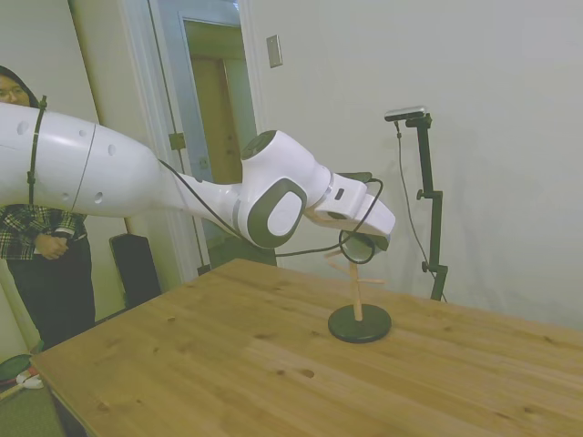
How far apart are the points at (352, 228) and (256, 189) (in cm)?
21.3
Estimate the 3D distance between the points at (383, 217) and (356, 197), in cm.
6.1
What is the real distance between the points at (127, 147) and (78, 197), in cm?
7.7
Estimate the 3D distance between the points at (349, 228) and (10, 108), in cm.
51.0
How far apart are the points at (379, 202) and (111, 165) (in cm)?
38.9
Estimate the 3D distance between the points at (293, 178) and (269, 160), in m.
0.05
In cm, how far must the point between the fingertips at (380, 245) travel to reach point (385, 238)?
3.4
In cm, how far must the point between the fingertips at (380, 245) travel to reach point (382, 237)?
4.6
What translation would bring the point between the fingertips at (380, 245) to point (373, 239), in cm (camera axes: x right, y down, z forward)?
-2.6, -1.4, -4.9
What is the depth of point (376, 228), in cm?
57.8
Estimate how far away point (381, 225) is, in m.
0.58
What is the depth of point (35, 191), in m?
0.38
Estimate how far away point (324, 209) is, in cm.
58.2
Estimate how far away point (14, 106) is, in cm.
37.4
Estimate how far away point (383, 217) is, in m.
0.58
